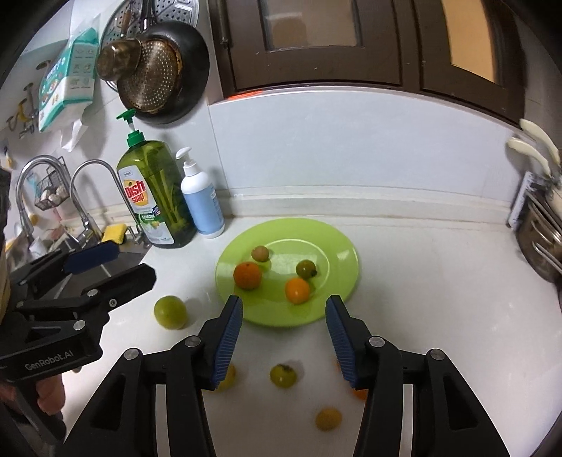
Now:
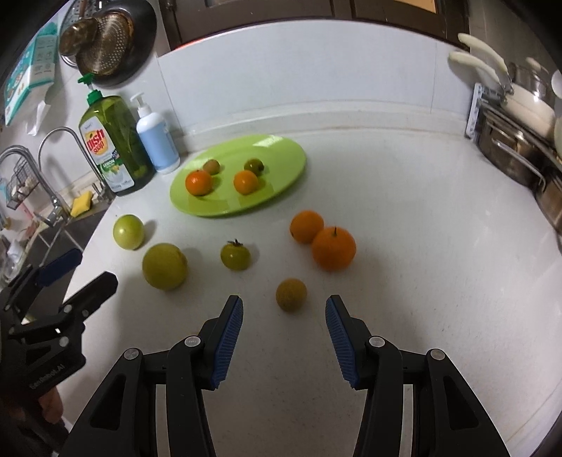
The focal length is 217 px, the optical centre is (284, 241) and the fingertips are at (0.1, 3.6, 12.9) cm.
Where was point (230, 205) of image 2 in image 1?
[279, 313]
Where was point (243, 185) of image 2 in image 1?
[295, 297]
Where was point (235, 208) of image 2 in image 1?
[285, 322]
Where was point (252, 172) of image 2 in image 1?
[304, 280]
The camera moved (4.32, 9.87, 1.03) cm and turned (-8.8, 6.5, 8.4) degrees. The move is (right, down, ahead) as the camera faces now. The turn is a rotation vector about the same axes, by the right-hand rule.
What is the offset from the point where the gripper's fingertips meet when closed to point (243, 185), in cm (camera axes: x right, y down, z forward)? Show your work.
Same point in image 1: (295, 297)
Lens distortion: small
Corrected for the turn = (295, 297) rotated by (8.8, -6.5, -8.4) degrees = (276, 262)
Disparity in y = 262 - 185 = 77 px
Pixels from centre = 262 - 241 = 21 px
Depth = (focal length * move down - pixels from centre * move ahead) / disparity = (217 * 9.87 - 21 * 1.03) / 77 = (2141.79 - 21.63) / 77 = 2120.16 / 77 = 27.5 cm
Right of the camera ~ -5.4 cm
Down from the camera ~ -7.3 cm
From the fingertips = (right, down, depth) - fingertips = (-5.4, -7.3, 27.5) - (0.1, 3.6, 12.9) = (-5.5, -10.9, 14.6) cm
Would closing now pinch that exact spot? no
